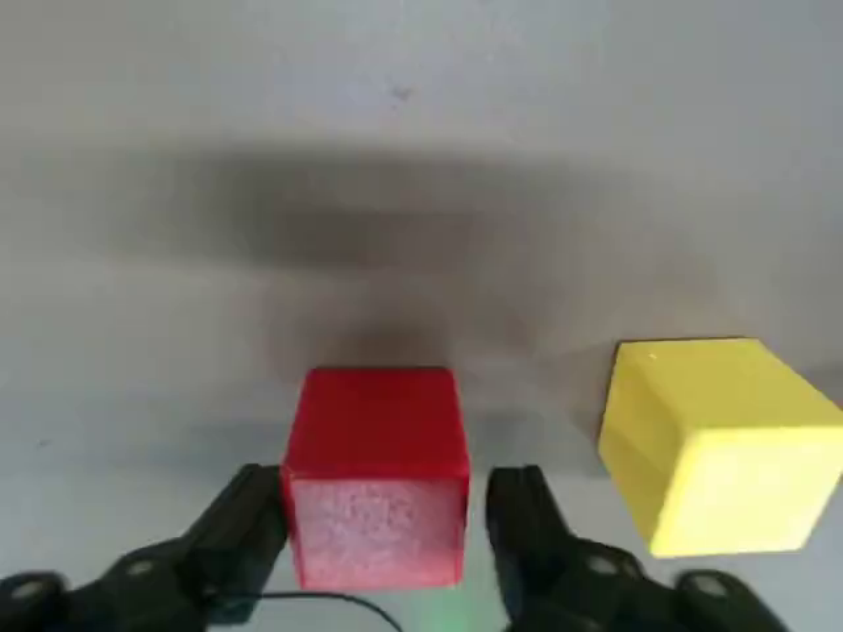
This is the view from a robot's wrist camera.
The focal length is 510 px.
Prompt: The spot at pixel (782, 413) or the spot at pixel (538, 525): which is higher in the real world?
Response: spot at pixel (538, 525)

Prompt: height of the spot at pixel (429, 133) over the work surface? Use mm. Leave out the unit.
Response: 0

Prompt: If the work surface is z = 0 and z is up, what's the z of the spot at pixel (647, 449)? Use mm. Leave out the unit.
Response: 33

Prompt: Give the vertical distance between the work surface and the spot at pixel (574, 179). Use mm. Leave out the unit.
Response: 0

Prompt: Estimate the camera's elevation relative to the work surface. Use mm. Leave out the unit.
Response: 145

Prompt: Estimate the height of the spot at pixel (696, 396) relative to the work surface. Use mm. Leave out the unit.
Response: 33

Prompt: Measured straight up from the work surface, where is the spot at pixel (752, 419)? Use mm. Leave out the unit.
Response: 44

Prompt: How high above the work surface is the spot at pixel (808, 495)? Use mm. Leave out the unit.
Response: 50

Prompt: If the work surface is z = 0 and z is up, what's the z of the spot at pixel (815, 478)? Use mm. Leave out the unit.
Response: 50

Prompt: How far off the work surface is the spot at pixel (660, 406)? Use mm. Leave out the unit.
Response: 32

